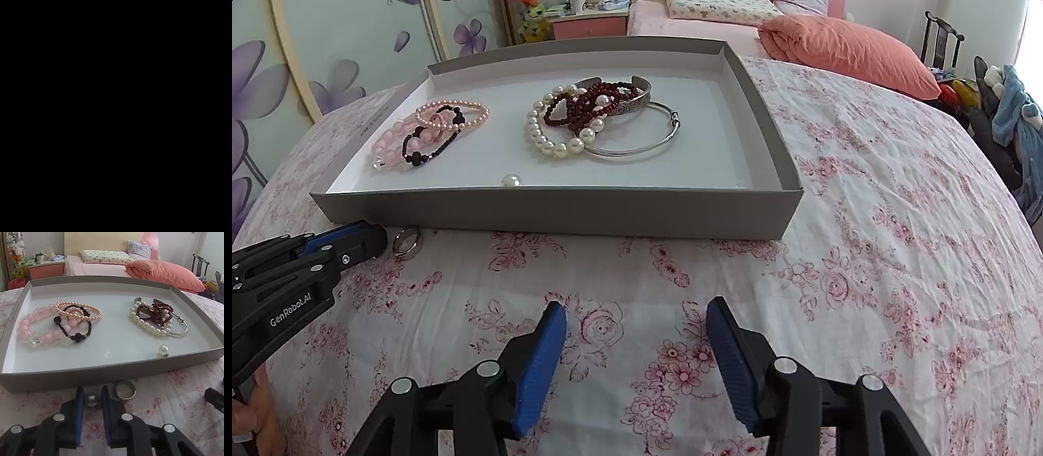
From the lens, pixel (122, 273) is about 132.4 centimeters away.
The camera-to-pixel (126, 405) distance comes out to 12.3 centimeters.
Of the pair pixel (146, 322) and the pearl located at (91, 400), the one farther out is pixel (146, 322).
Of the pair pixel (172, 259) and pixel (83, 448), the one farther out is pixel (172, 259).
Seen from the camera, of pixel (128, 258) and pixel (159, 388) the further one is pixel (128, 258).
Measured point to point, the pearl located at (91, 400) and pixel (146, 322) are 15.5 centimeters apart.
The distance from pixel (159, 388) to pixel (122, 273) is 141.5 centimeters.
